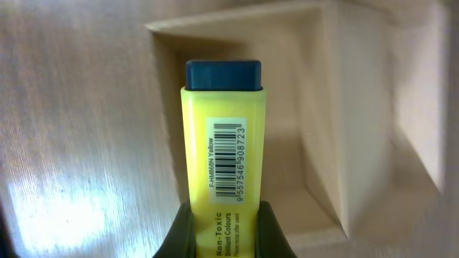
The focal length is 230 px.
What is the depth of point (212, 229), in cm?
7.7
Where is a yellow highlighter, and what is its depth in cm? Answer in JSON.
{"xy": [224, 93], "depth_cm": 6.5}
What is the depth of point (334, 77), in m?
0.281
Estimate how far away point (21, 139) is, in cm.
29.1
